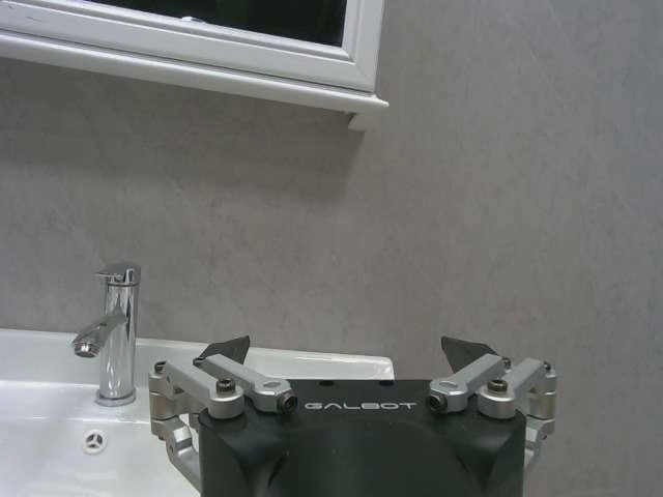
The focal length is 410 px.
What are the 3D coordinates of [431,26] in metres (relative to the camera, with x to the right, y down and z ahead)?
(0.172, -0.368, 0.653)

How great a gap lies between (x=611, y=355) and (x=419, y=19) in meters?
0.689

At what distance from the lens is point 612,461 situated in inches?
29.61

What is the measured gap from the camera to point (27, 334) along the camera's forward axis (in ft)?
1.915

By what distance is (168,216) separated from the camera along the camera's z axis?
2.023 ft

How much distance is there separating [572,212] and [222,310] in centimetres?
62.5

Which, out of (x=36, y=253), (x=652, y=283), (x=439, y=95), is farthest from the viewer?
(x=652, y=283)

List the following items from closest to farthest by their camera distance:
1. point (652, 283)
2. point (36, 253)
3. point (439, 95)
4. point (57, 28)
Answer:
point (57, 28) → point (36, 253) → point (439, 95) → point (652, 283)

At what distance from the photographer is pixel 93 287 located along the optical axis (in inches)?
23.98

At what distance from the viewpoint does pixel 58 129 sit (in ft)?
1.925

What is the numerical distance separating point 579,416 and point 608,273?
0.269 meters

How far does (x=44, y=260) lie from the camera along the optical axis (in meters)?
0.597

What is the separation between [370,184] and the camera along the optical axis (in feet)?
2.152

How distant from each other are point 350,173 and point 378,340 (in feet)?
0.917

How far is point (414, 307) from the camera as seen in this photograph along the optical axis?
681 mm

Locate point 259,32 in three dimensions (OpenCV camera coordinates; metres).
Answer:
(-0.085, -0.282, 0.515)

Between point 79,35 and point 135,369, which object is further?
point 135,369

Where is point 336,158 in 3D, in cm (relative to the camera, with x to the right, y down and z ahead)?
(1.6, -14.9, 64.6)

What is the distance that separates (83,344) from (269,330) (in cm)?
27.7

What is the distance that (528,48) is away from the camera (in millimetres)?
678

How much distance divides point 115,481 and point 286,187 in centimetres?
45.7

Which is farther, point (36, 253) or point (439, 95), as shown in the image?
point (439, 95)

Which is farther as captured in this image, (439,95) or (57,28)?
(439,95)
